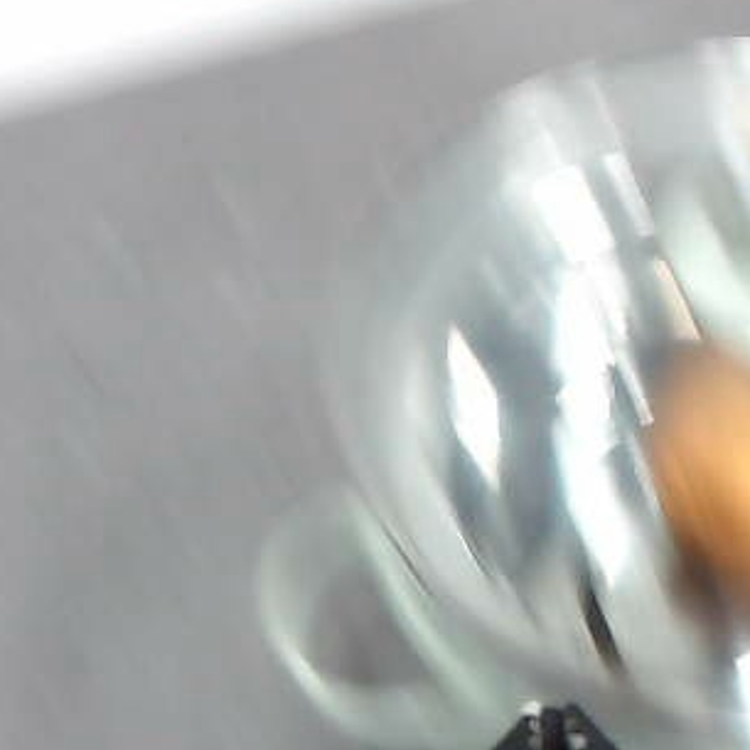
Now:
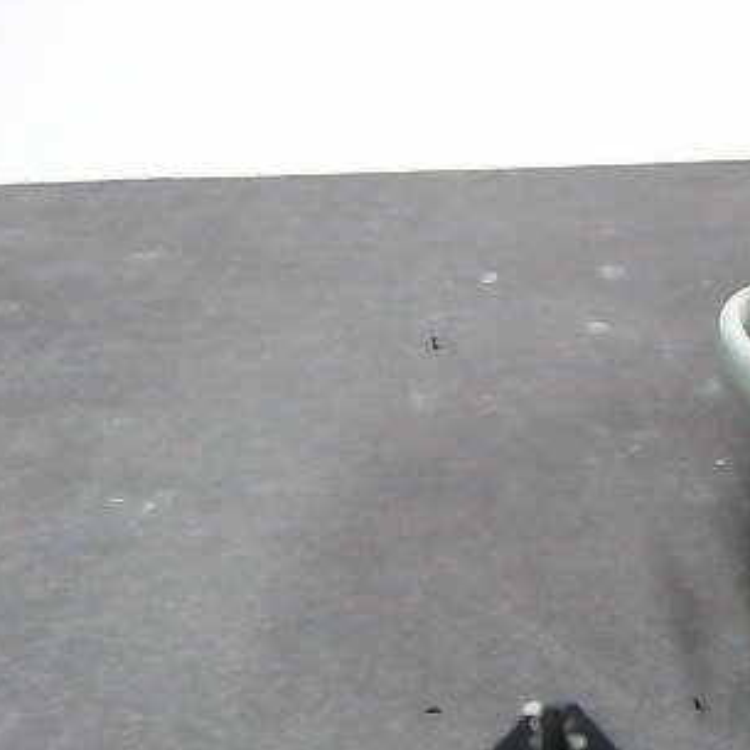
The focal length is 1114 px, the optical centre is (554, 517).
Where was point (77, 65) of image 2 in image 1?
out of view
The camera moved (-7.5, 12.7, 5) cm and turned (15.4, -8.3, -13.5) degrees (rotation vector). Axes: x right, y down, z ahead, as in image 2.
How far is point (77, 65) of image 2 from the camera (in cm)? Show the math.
In image 1: out of view, so can't triangulate
Estimated depth ≈ 67.2 cm
